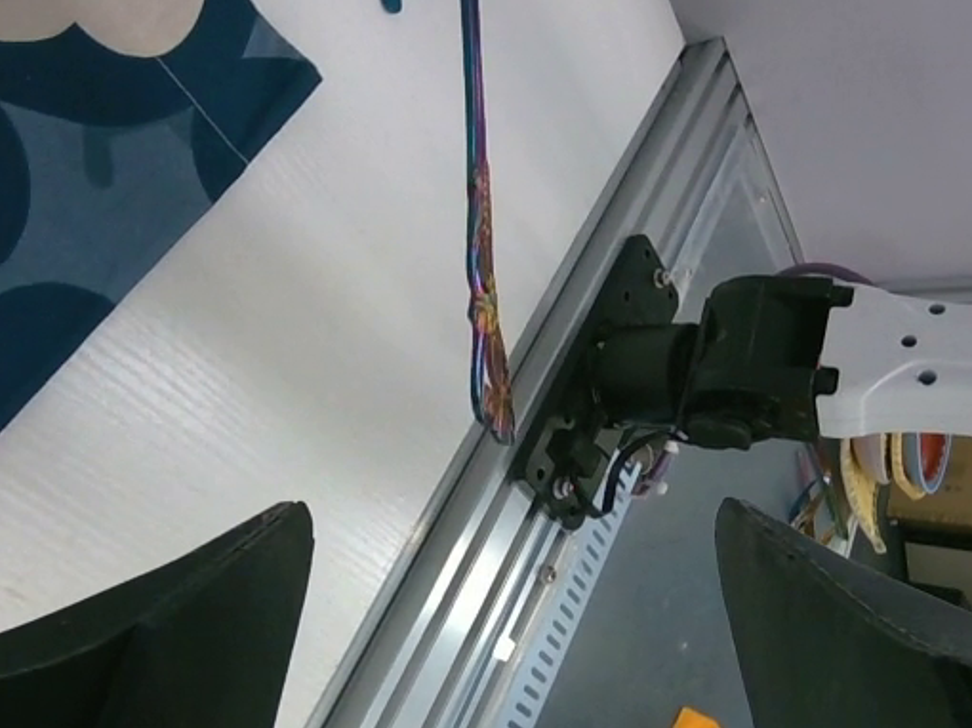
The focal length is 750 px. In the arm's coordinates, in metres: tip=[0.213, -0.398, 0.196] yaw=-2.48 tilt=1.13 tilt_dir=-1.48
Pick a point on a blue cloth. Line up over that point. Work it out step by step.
Blue cloth: at (52, 161)
Spot straight below the gripper: (143, 477)
Gap right in the image ≈ -0.031 m
Gap up in the image ≈ 0.105 m
Image right, in the arm's axes = (cos(yaw), sin(yaw)) = (cos(-2.48), sin(-2.48)) = (-0.789, -0.614)
Image up, in the arm's axes = (-sin(yaw), cos(yaw)) = (0.614, -0.789)
Move = gap right × image right + gap up × image up = -0.031 × (-0.789, -0.614) + 0.105 × (0.614, -0.789) = (0.089, -0.064) m
Target = tip + move = (0.213, -0.398) + (0.089, -0.064) = (0.302, -0.462) m
Distance to move = √(0.089² + (-0.064)²) = 0.110 m
Lined up before moving (within 0.02 m)? 0.110 ≥ 0.02, so no
